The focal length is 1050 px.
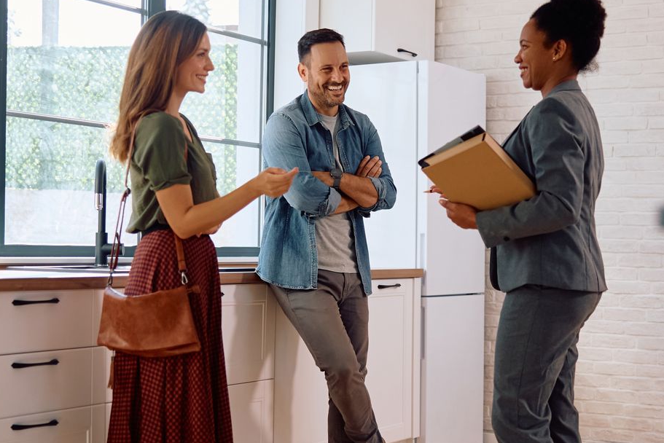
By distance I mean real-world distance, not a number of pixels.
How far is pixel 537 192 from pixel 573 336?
0.38m

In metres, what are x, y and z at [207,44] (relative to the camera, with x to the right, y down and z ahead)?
(-0.33, -0.47, 2.85)

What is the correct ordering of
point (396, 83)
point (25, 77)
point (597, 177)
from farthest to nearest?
point (396, 83) → point (25, 77) → point (597, 177)

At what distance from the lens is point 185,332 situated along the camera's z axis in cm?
269

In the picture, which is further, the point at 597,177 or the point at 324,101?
the point at 324,101

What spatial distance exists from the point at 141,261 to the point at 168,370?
0.29m

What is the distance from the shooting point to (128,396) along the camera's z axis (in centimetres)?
276

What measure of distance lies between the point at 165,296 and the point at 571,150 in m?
1.07

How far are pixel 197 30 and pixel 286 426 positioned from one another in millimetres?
1433

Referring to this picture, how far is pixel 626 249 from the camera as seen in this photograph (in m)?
4.70

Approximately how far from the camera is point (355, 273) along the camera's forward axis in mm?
3593

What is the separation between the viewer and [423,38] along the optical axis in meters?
5.15

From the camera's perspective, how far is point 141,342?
268 centimetres

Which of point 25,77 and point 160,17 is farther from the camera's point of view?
point 25,77

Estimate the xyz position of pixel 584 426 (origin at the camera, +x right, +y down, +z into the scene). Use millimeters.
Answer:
(1177, 958, 4782)

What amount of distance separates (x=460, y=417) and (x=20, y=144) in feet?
7.32

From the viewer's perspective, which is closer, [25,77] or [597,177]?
[597,177]

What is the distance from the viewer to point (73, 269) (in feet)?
11.6

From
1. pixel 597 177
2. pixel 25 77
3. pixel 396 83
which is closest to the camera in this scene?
pixel 597 177

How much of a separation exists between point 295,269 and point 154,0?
157cm

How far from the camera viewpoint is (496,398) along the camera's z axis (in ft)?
8.21

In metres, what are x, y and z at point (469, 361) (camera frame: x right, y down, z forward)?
(0.63, 0.64, 4.78)

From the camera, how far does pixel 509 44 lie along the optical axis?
506 cm
